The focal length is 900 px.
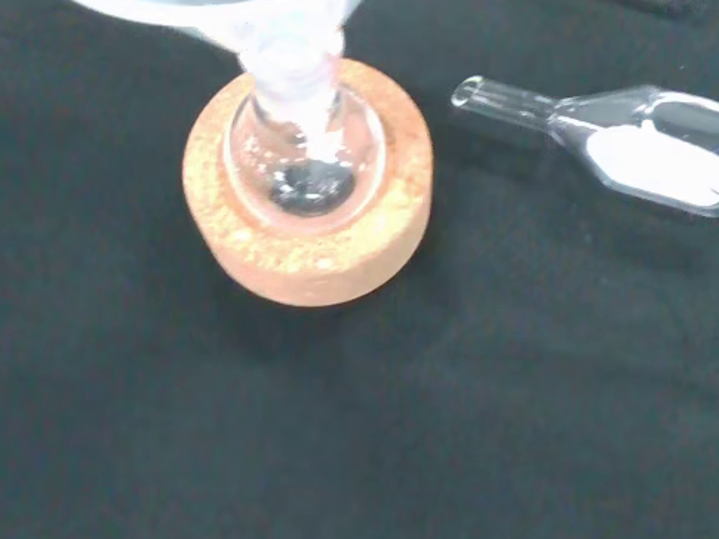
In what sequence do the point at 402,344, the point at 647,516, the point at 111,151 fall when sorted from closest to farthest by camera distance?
the point at 647,516 → the point at 402,344 → the point at 111,151

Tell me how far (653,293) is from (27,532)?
20.8 centimetres

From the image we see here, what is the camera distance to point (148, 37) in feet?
1.12

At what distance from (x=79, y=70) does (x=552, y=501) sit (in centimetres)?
22.4

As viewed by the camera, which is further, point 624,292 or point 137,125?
point 137,125

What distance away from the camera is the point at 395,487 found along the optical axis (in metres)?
0.28

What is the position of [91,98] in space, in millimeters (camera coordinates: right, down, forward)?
(-97, -62, 331)

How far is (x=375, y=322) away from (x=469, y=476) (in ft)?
0.19

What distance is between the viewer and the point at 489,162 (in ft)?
1.03

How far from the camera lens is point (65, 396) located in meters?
0.29

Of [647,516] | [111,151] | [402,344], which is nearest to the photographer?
[647,516]

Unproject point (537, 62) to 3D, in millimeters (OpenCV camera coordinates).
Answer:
(65, -75, 330)

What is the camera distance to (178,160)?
32.1cm

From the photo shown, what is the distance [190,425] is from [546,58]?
0.18 meters

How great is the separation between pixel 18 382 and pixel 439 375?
0.13m

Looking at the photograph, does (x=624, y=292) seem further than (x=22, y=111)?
No

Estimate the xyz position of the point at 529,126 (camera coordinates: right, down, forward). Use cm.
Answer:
(5.9, -5.0, 31.3)

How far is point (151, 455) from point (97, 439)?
0.02 m

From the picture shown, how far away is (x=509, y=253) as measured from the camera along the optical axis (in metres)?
0.30

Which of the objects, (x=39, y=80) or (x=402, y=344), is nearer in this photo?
(x=402, y=344)

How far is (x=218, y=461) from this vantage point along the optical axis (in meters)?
0.28

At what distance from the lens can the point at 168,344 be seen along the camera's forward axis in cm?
29.5

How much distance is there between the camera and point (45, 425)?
287mm
